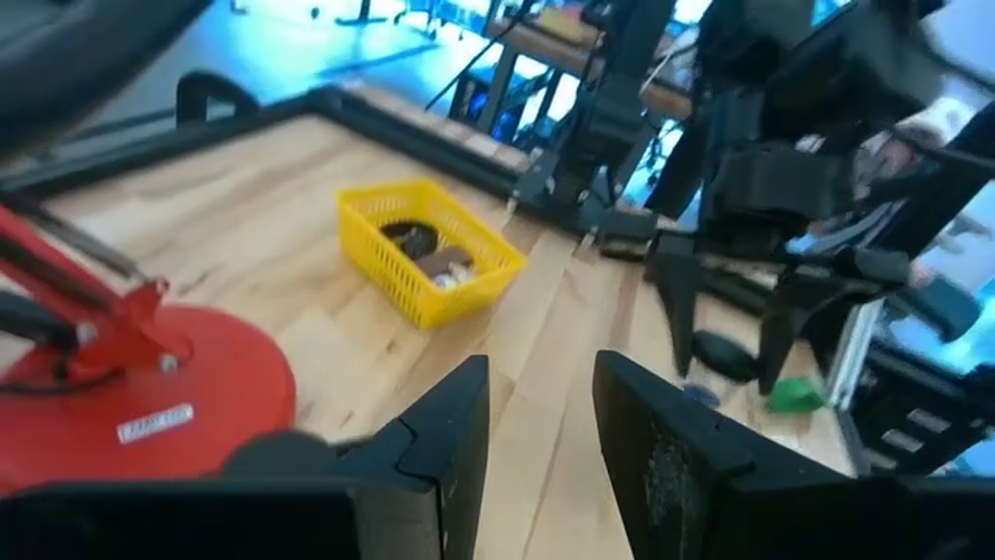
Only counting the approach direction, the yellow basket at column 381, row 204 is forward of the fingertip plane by 0.389 meters.
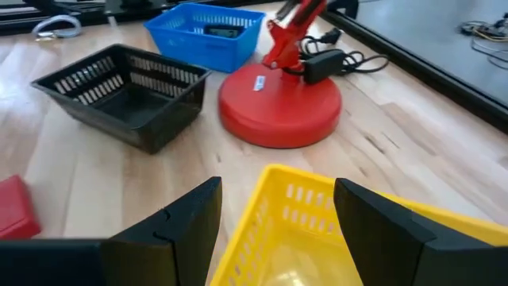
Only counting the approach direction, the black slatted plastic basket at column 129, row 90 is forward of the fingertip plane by 0.258 meters.
